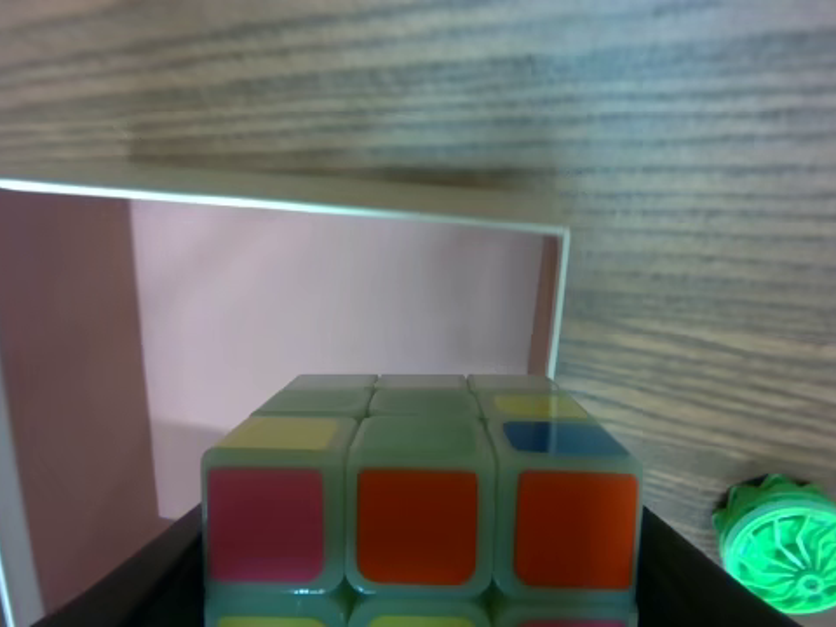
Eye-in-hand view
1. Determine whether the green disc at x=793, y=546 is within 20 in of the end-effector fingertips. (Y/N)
Y.
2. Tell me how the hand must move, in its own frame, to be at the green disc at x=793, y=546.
5.8 in to the right, 4.1 in down, 3.6 in forward.
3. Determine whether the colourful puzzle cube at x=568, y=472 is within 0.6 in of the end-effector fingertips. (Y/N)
N.
